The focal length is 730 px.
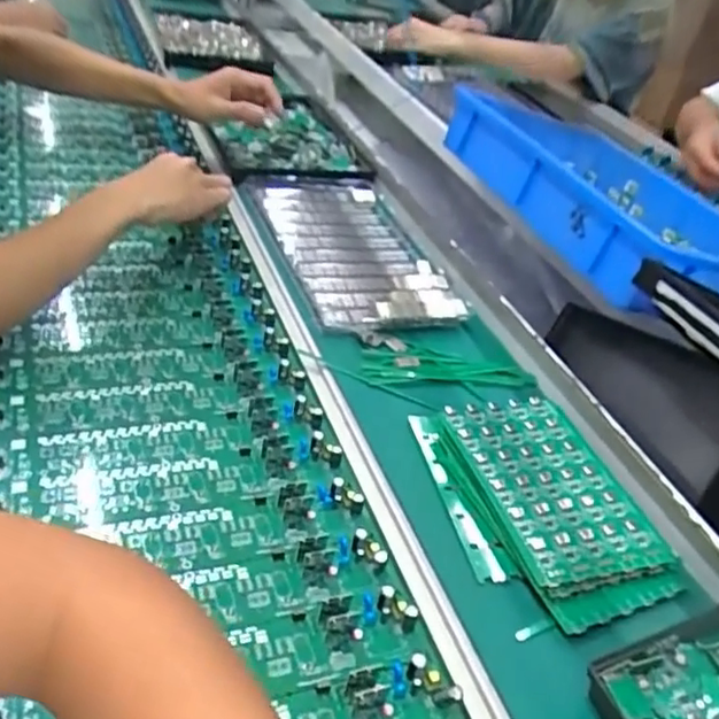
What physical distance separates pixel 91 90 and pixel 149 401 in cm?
60.2

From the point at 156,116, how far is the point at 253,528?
75.0 centimetres

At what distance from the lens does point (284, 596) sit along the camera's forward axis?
0.463m

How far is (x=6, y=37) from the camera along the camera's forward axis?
2.999ft

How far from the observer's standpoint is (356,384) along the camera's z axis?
2.091 ft

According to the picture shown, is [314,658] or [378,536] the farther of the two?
[378,536]

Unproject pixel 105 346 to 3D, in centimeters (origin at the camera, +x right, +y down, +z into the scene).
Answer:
(-22.2, -1.2, 63.4)

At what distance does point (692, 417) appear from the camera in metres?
0.677

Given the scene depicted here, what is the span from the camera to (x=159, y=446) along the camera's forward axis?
55.1 centimetres

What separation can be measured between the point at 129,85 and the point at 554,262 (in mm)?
588

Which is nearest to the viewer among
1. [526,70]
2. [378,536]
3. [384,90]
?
[378,536]

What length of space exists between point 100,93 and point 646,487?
2.793ft

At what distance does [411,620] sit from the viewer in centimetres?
45.8

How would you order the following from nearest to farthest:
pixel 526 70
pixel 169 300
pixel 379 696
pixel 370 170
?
pixel 379 696, pixel 169 300, pixel 370 170, pixel 526 70

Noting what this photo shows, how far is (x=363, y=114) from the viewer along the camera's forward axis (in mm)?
1588

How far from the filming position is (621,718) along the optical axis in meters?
0.397

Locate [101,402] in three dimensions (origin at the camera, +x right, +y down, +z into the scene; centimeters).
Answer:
(-20.4, 3.4, 57.5)

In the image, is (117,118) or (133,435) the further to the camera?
(117,118)

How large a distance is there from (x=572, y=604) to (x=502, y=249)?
30.31 inches

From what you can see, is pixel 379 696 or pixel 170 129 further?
pixel 170 129

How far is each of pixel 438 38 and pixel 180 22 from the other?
571 mm

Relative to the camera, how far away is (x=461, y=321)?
0.721 m

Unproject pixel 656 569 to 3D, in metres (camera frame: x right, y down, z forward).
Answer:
(0.206, 0.145, 0.502)
